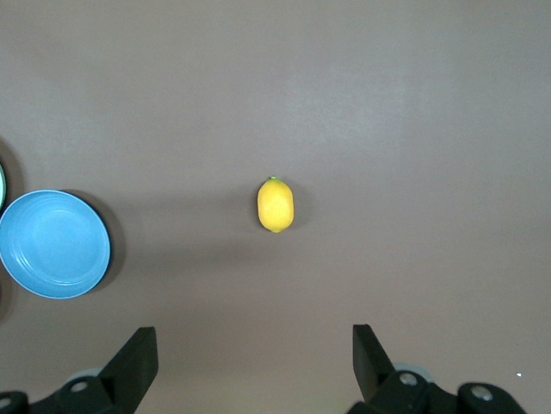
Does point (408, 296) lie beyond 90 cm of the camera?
No.
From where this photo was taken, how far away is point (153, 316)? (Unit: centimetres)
63 cm.
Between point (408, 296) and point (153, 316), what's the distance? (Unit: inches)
19 in.
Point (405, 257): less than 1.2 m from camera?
Yes.
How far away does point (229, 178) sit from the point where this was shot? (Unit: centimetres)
58 cm.
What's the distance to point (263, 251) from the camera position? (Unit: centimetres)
61 cm.
